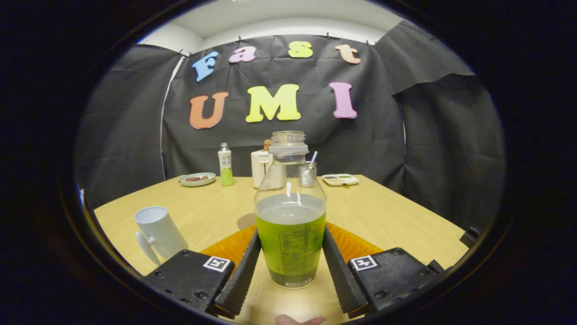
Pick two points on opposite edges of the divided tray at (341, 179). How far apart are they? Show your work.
Physical span: about 17.3 cm
Opposite edges: (322, 180), (359, 180)
Span in the image = 359 - 322 = 37 px
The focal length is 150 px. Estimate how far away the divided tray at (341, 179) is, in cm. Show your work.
Distance from the camera = focal length * physical span / span in the image = 150 * 17.3 / 37 = 70.1 cm
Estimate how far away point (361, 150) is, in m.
0.822
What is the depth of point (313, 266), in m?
0.114
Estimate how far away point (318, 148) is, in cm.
83.4
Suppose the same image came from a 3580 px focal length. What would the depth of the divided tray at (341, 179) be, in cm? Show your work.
Distance from the camera = focal length * physical span / span in the image = 3580 * 17.3 / 37 = 1673.9 cm
